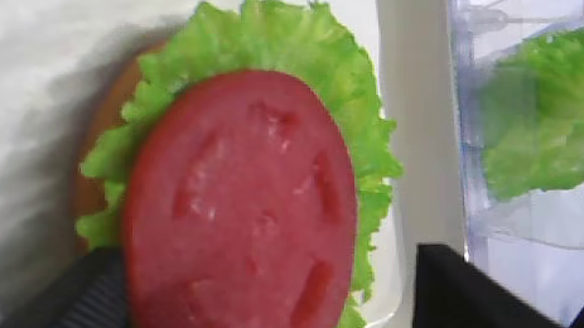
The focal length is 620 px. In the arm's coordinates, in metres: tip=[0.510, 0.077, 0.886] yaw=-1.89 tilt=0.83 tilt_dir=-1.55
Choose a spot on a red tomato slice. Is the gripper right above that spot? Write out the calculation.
Red tomato slice: pixel (239, 231)
Going straight down, the gripper lands at: (185, 260)
Error right in the picture ≈ 0.017 m
Error up in the picture ≈ 0.003 m
Picture right, in the arm's axes = (cos(yaw), sin(yaw)) = (cos(-1.89), sin(-1.89)) = (-0.314, -0.949)
Picture up, in the arm's axes = (-sin(yaw), cos(yaw)) = (0.949, -0.314)
Move = error right * picture right + error up * picture up = 0.017 * (-0.314, -0.949) + 0.003 * (0.949, -0.314) = (-0.002, -0.017) m
Target = tip + move = (0.510, 0.077) + (-0.002, -0.017) = (0.508, 0.060) m
Distance to move = sqrt((-0.002)^2 + (-0.017)^2) = 0.017 m
Lined up (within 0.02 m)? 0.017 < 0.02, so yes
